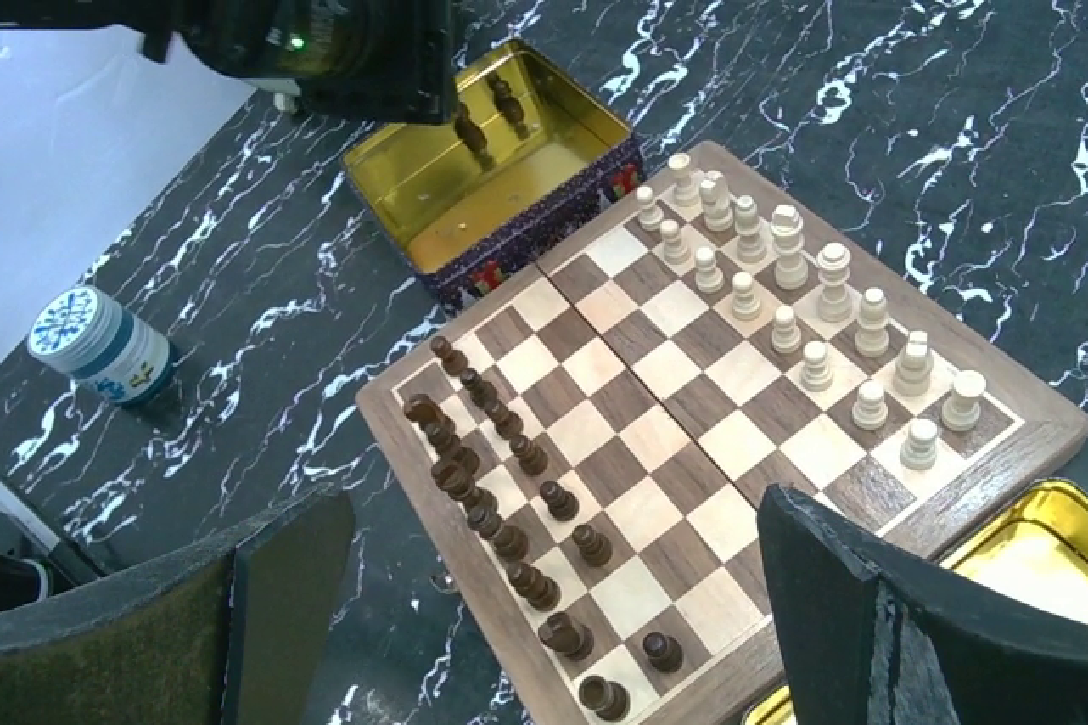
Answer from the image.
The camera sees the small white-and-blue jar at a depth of 52 centimeters.
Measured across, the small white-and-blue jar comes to 6 centimeters.
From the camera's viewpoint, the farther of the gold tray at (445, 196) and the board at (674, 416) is the gold tray.
